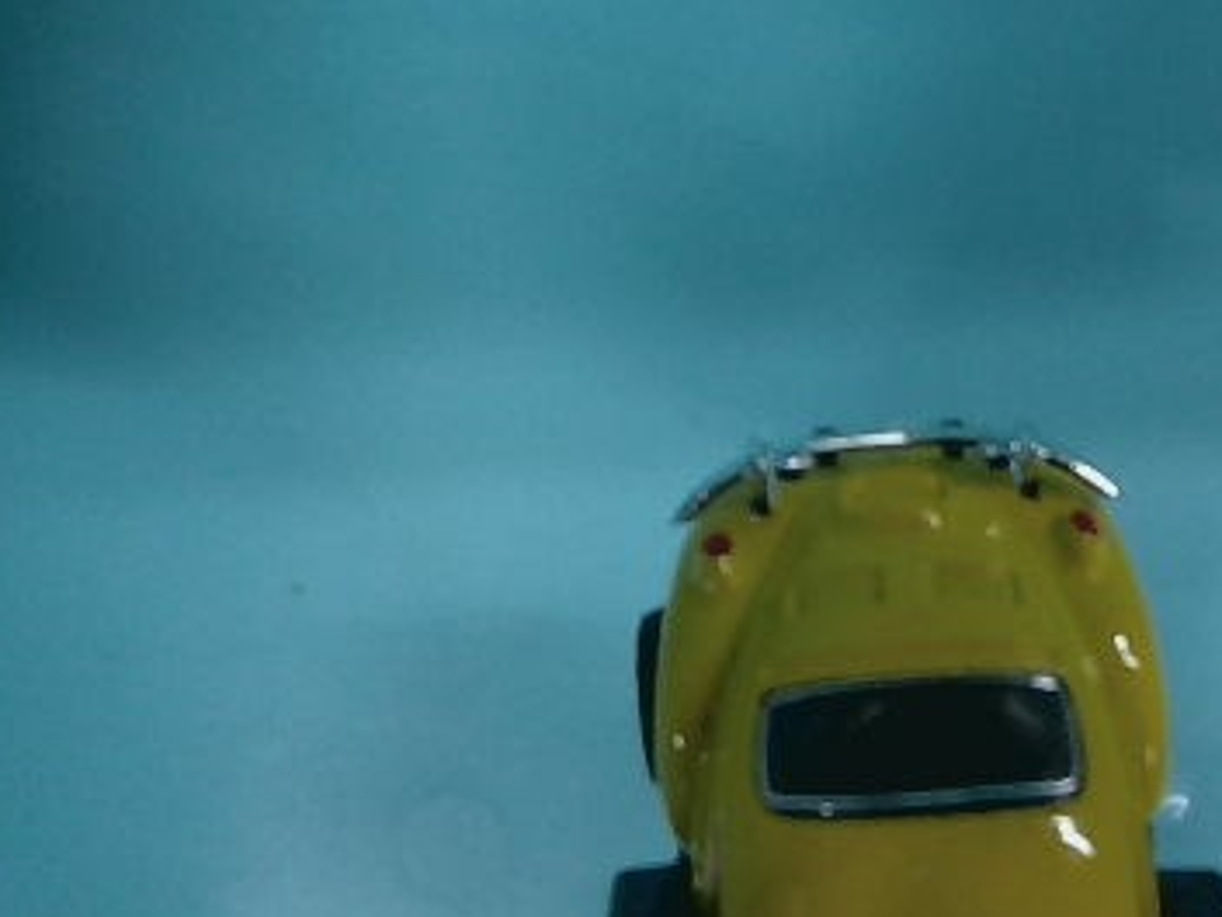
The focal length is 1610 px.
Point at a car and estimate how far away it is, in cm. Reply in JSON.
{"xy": [904, 703], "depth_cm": 13.8}
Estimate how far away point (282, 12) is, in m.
0.19
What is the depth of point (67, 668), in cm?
20.2
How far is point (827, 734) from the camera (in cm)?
13.8
